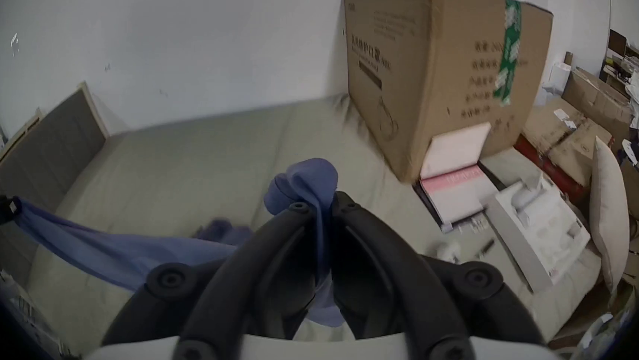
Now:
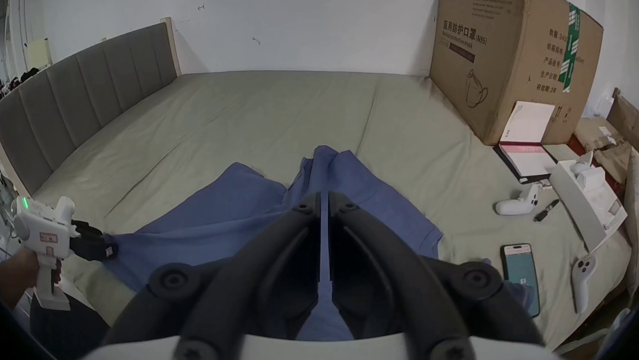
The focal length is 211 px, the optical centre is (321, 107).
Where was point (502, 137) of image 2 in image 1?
[423, 174]
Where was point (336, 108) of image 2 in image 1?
[238, 168]
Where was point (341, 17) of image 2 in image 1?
[238, 52]
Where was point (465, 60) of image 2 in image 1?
[374, 84]
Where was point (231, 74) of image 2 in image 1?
[150, 130]
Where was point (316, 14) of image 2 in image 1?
[213, 54]
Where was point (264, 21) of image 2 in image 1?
[166, 72]
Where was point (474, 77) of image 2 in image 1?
[384, 107]
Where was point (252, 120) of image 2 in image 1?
[163, 196]
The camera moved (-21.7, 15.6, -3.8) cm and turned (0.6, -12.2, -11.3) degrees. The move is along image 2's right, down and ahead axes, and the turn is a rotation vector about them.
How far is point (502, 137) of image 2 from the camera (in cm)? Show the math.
Same point in image 1: (423, 174)
Lens distortion: too large to triangulate
Depth by eye ≈ 48.6 cm
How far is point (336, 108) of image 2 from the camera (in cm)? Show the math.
Same point in image 1: (238, 168)
Lens distortion: too large to triangulate
Depth by eye ≈ 71.6 cm
